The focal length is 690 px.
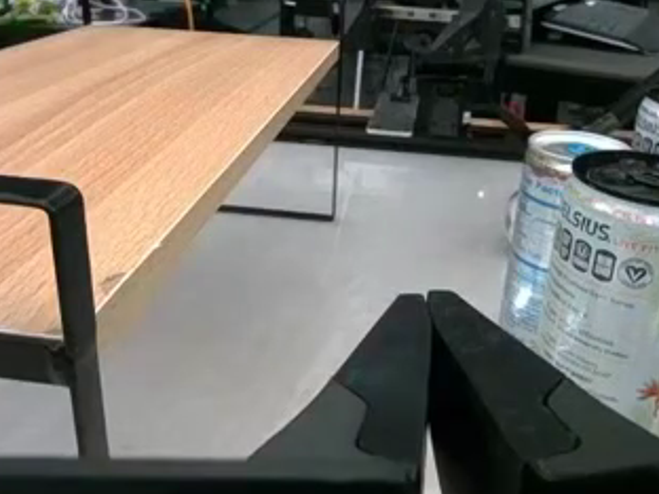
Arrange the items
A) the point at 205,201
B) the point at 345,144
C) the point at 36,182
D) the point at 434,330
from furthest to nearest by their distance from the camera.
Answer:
the point at 345,144 > the point at 205,201 > the point at 36,182 > the point at 434,330

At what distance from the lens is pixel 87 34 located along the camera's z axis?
0.465 meters

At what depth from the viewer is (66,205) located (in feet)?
0.436

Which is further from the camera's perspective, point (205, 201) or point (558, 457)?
point (205, 201)

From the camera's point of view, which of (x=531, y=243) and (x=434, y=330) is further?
(x=531, y=243)

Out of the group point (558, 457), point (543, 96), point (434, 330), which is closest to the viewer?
point (558, 457)

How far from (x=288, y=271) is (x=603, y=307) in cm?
28.4

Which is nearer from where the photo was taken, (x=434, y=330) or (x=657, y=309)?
(x=434, y=330)

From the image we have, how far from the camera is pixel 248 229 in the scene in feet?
1.796

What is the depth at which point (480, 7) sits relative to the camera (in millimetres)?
538

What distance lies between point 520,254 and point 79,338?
248 mm

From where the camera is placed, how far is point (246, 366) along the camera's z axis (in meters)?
0.383

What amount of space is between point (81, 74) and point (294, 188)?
0.289 m

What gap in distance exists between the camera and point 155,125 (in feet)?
0.920

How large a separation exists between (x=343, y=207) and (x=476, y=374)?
0.521 meters

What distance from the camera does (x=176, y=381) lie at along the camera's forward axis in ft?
1.210

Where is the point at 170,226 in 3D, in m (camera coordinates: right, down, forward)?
(-0.045, -0.006, 0.196)

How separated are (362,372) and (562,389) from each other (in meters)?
0.022

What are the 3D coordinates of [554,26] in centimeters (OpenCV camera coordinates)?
(37.1, -36.4, 109.3)

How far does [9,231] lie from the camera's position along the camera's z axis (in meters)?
0.189

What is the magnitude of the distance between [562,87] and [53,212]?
0.970 metres

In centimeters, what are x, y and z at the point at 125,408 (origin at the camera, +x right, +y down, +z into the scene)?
(-10.1, 8.0, 34.8)

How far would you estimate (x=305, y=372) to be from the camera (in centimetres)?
38.0
